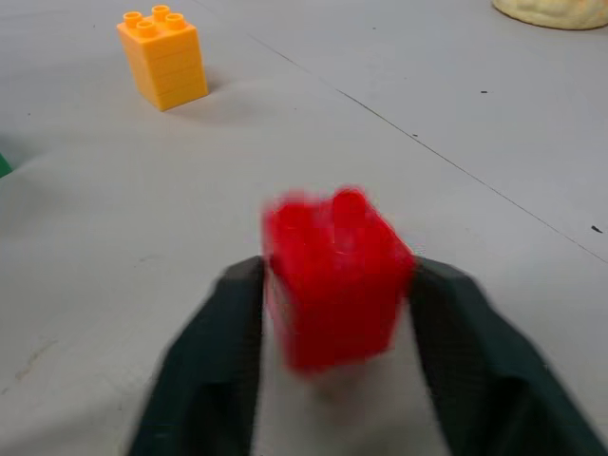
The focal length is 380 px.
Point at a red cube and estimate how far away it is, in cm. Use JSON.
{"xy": [340, 268], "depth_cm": 8.6}
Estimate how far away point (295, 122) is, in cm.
20.1
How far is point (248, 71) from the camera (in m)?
0.241
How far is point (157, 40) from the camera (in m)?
0.183
